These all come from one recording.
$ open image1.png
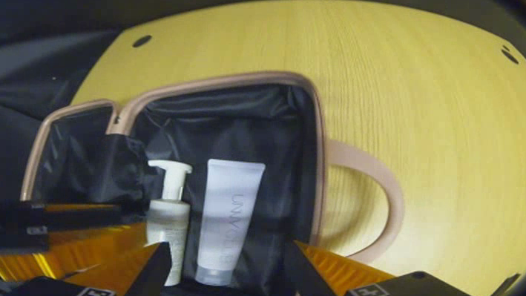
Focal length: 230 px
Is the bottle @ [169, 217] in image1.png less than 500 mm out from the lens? yes
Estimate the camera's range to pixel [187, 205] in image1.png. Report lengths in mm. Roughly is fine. about 237 mm
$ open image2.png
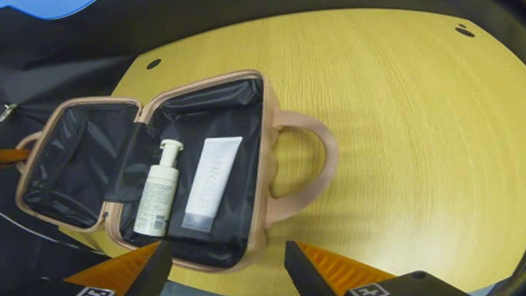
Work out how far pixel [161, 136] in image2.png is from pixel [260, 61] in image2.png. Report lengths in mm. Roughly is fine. about 260 mm
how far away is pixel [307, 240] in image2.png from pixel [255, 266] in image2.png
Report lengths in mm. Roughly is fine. about 76 mm
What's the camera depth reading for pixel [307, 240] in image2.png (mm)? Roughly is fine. about 244 mm
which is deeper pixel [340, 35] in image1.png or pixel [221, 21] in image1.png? pixel [221, 21] in image1.png
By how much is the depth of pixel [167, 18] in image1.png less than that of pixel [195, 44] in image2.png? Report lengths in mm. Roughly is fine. 91 mm
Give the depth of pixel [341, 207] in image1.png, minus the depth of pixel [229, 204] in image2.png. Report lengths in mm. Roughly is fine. -70 mm
